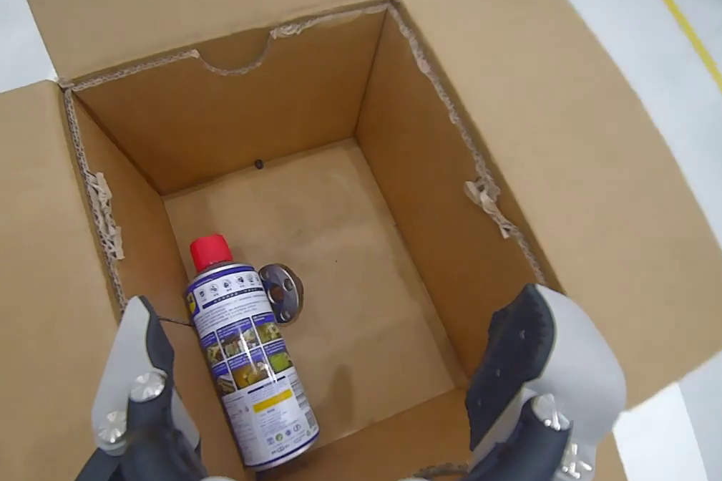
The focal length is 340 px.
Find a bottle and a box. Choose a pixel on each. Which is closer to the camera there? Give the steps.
Bottle: at (271, 416), depth ~ 25.7 cm
Box: at (207, 49), depth ~ 21.7 cm
Depths: 21.7 < 25.7
Closer: box
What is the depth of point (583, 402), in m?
0.07
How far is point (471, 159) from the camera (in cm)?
22.0
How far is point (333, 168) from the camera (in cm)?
36.9
